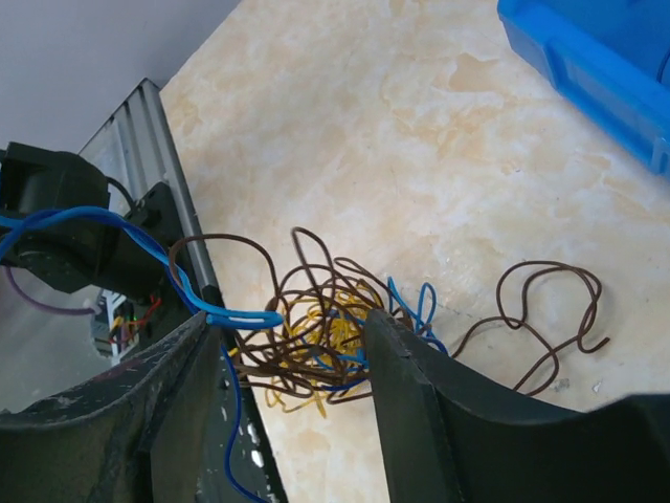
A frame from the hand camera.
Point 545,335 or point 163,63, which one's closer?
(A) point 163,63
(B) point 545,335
(B) point 545,335
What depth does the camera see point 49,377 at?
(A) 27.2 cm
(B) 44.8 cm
(B) 44.8 cm
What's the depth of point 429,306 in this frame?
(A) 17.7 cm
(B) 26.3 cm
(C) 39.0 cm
(B) 26.3 cm
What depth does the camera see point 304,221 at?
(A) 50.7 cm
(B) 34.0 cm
(B) 34.0 cm
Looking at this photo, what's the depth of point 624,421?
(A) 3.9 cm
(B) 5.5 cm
(A) 3.9 cm
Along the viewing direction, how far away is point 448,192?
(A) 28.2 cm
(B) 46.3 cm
(A) 28.2 cm
